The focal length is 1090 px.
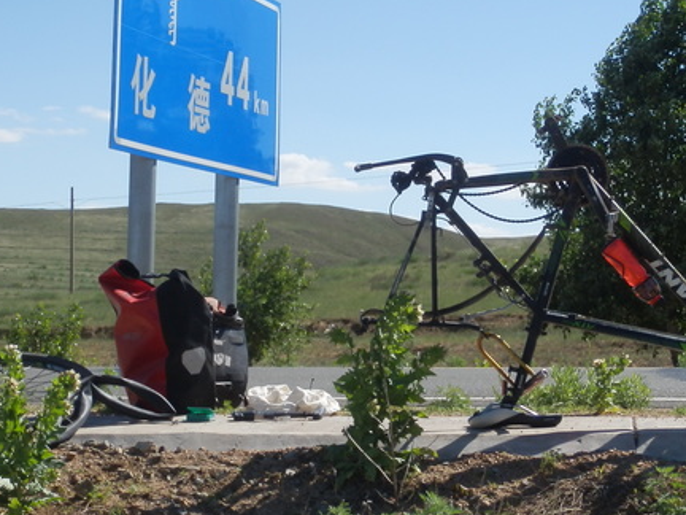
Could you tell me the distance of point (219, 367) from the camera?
642 cm

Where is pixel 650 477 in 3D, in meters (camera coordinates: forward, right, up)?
(4.12, 1.16, -0.83)

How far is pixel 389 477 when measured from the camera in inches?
167

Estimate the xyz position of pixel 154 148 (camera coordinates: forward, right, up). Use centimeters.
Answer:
(847, -145, 84)

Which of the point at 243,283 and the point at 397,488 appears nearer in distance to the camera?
the point at 397,488

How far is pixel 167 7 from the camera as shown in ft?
28.6

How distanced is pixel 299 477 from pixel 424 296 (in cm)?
4178

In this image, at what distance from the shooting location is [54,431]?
4.10 metres

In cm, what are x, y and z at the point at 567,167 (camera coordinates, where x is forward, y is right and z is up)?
(494, 102, 41)

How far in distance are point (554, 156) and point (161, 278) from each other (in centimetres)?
284

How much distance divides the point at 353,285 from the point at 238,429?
2583 inches

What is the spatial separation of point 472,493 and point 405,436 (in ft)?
1.18

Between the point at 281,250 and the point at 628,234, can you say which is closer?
the point at 628,234

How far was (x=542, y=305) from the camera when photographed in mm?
4957

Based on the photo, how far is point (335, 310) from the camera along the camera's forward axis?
5310cm

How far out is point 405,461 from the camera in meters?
4.31

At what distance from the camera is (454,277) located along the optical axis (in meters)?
63.7

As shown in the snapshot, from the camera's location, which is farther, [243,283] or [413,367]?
[243,283]

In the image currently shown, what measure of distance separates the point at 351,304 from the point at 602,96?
136 ft

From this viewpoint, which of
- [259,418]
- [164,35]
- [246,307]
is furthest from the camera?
[246,307]

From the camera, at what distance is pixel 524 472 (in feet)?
14.3

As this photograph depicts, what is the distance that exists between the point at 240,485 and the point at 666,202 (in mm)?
11962

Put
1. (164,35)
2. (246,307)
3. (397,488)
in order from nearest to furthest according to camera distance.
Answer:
(397,488) → (164,35) → (246,307)
